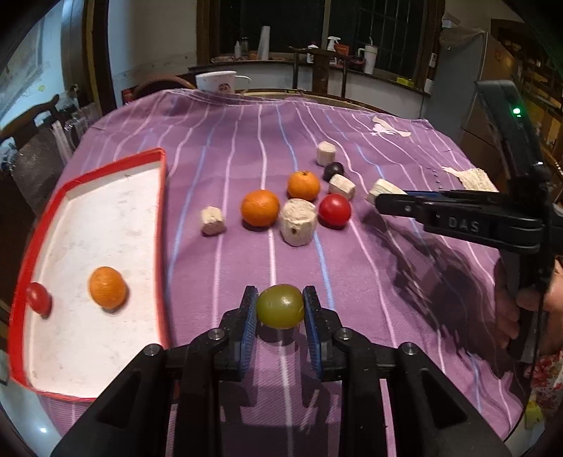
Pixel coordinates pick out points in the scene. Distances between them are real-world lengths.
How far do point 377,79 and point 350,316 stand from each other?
176.7 centimetres

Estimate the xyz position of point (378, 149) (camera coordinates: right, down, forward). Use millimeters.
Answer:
(178, -159, 343)

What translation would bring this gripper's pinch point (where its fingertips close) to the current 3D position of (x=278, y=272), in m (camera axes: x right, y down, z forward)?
(-0.002, -0.006, 0.040)

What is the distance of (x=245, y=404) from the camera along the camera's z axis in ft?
0.336

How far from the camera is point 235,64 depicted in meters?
1.165

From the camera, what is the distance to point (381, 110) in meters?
0.755

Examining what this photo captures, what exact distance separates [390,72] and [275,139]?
5.668 feet

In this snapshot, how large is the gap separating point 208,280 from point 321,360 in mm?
118

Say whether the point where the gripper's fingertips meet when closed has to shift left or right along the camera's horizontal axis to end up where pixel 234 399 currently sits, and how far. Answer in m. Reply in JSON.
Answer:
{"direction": "left", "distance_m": 0.028}

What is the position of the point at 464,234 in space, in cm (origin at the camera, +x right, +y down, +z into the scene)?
(10.3, -0.1, 8.8)

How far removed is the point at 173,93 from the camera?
1.216 ft

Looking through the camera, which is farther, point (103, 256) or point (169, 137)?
point (169, 137)

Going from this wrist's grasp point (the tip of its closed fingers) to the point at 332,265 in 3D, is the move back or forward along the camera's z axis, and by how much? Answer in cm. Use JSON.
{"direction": "forward", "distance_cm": 4.7}

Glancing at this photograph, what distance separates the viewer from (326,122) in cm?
42.1

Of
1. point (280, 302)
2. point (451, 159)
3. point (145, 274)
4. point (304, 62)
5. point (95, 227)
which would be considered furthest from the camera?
point (304, 62)

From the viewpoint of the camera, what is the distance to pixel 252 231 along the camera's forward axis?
0.197 m

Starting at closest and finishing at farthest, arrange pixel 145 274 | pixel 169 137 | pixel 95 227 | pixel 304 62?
1. pixel 145 274
2. pixel 95 227
3. pixel 169 137
4. pixel 304 62

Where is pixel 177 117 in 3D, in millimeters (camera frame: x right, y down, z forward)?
(-230, -265, 392)

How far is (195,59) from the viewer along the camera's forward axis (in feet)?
3.586

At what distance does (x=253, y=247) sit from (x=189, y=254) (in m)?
0.056

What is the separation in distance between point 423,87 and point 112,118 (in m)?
2.006

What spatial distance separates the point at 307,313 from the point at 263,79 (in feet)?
5.446

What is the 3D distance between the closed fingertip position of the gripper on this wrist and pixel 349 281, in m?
0.067

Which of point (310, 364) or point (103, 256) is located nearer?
point (310, 364)

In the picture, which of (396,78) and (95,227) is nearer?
(95,227)

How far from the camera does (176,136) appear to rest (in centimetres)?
31.0

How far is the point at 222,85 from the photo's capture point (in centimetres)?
40.5
